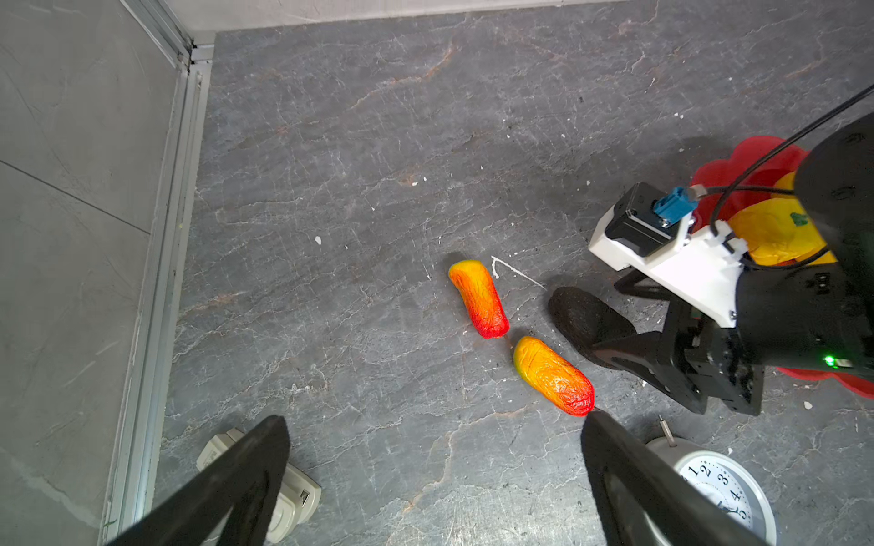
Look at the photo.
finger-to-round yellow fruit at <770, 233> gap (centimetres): 40.5
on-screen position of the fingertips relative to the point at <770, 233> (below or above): below
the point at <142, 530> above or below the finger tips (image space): below
